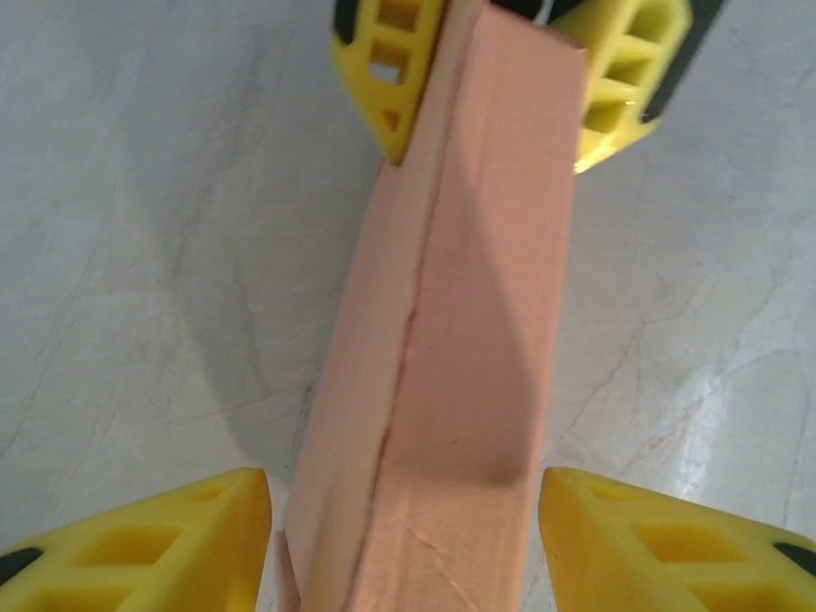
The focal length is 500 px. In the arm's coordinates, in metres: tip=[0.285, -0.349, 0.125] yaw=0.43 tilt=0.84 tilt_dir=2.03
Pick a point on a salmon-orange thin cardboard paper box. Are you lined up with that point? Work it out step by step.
Salmon-orange thin cardboard paper box: pixel (412, 500)
Going straight down, the gripper lands at: (405, 497)
Gap right in the picture: about 0.002 m
Gap up in the picture: about -0.001 m
Picture right, in the arm's axes = (cos(yaw), sin(yaw)) = (cos(0.43), sin(0.43)) = (0.909, 0.417)
Picture up, in the arm's axes = (-sin(yaw), cos(yaw)) = (-0.417, 0.909)
Move = gap right * picture right + gap up * picture up = 0.002 * (0.909, 0.417) + (-0.001) * (-0.417, 0.909) = (0.002, 0.000) m
Target = tip + move = (0.285, -0.349) + (0.002, 0.000) = (0.287, -0.349) m
Length of the move = sqrt(0.002^2 + 0.000^2) = 0.002 m
Lined up (within 0.02 m)? 0.002 < 0.02, so yes
